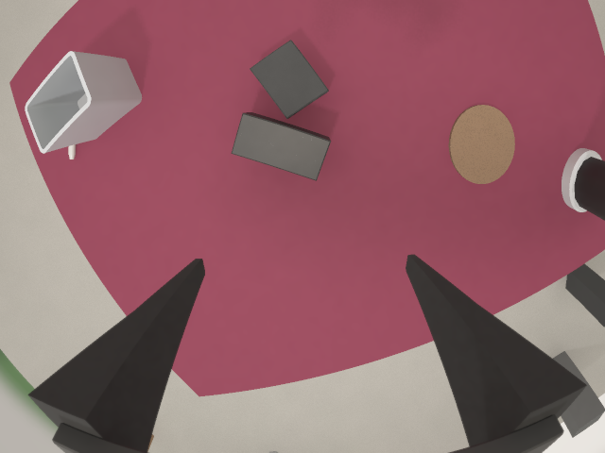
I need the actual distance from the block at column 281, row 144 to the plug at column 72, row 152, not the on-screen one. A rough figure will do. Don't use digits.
twenty-eight centimetres
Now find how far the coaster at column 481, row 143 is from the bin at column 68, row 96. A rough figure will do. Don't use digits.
forty-eight centimetres
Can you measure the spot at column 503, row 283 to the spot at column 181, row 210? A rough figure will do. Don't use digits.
forty-four centimetres
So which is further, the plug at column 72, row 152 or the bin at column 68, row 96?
the plug
